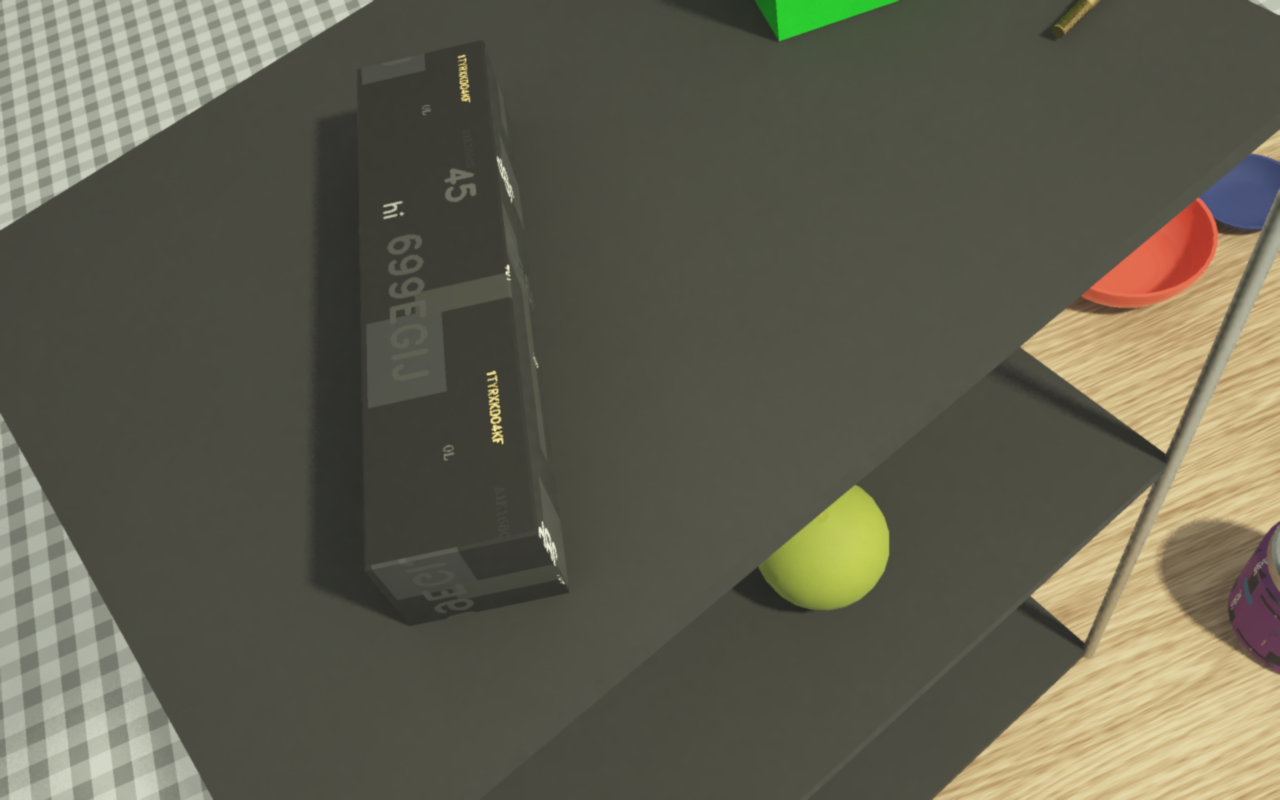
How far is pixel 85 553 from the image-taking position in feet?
1.105

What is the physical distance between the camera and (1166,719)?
76.5 cm

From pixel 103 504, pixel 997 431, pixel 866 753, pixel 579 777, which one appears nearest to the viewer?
pixel 103 504

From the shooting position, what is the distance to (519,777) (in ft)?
1.776

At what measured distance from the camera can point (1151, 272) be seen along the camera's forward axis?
37.54 inches

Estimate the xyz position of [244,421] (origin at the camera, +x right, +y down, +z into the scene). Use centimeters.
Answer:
(-12.1, 0.7, 35.4)

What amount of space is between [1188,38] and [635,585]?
25.7 cm

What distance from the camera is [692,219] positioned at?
0.369 m

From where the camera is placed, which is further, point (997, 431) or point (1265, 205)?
point (1265, 205)

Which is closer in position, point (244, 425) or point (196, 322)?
point (244, 425)

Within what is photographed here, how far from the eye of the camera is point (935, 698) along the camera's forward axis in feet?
2.579

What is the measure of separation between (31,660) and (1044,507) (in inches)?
61.70

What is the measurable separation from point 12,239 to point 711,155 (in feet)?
0.831

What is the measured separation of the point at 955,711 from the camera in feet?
2.557

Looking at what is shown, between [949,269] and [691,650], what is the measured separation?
0.280 m

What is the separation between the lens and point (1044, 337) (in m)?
0.941

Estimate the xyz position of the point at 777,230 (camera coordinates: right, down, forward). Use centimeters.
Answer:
(4.3, -5.3, 36.1)

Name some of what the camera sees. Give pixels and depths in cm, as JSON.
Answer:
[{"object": "bowl", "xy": [1245, 193], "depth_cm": 98.2}]
